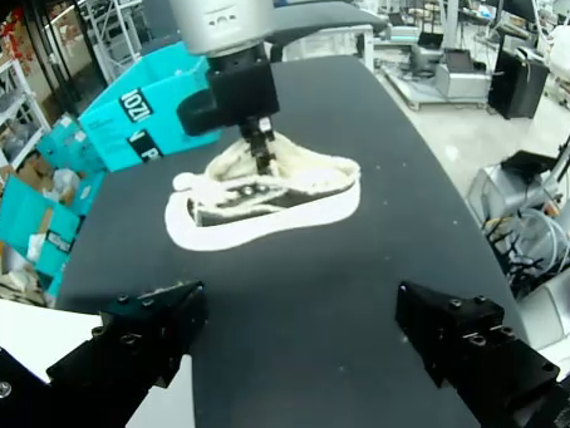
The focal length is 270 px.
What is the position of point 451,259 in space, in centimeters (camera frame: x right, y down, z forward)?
(19.7, 5.8, 27.1)

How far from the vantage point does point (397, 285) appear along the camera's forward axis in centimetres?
26.9

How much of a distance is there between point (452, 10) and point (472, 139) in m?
1.08

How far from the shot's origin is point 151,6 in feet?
3.65

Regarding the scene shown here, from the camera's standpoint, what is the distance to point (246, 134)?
10.87 inches

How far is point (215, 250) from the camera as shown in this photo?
343mm

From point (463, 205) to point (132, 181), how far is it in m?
0.59

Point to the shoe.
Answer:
[268, 206]

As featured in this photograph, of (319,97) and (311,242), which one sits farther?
(319,97)

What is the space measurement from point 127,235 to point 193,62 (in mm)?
585

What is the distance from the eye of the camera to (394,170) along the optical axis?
1.233ft

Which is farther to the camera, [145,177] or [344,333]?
[145,177]

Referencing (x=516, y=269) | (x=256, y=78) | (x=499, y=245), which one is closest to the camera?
(x=256, y=78)

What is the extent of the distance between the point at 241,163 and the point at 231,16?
17.4 cm

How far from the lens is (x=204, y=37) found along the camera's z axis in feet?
0.60

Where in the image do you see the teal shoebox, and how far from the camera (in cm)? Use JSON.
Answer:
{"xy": [129, 118], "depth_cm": 42.7}

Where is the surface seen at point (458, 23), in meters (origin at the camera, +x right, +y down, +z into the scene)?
(1.443, -1.577, 1.425)

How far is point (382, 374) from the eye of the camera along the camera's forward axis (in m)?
0.21

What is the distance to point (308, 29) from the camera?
3.631ft
